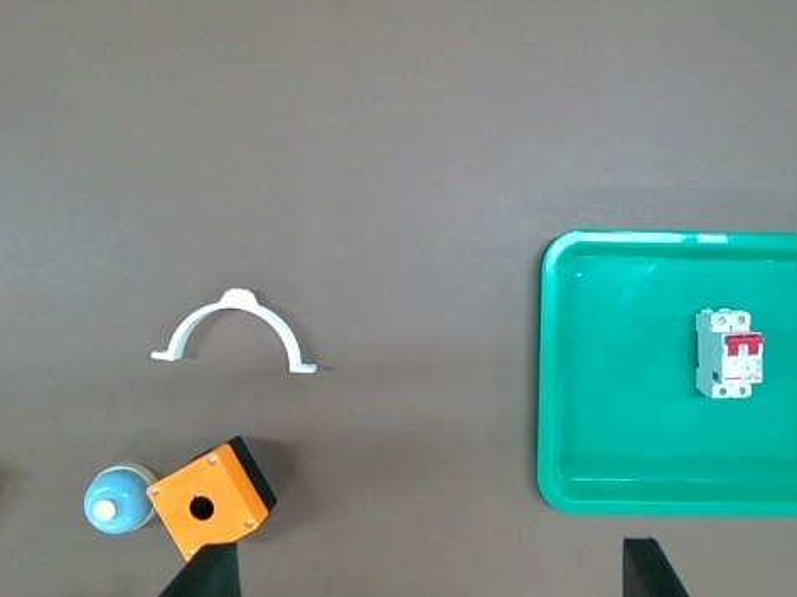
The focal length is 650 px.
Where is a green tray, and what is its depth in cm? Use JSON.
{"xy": [632, 442], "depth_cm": 63.2}
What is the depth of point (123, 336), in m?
0.623
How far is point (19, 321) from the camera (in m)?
0.622
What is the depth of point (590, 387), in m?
0.629
